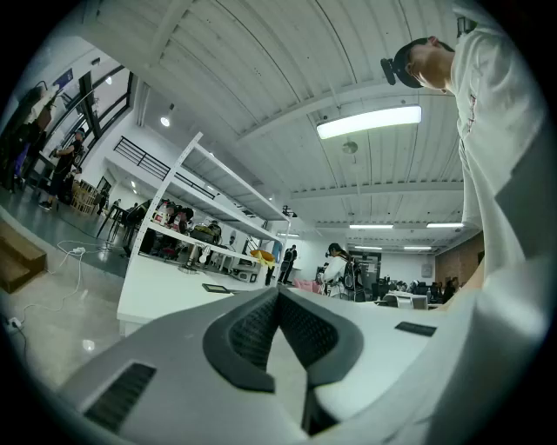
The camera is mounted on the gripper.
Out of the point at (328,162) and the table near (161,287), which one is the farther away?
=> It would be the point at (328,162).
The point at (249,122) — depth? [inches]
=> I'd say 64.9 in.
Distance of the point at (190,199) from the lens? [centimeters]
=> I'd estimate 128.4 cm.
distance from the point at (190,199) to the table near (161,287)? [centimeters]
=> Roughly 110.8 cm.
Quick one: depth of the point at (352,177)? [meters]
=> 2.212 m.
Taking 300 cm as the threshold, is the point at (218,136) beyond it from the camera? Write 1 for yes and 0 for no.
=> 0
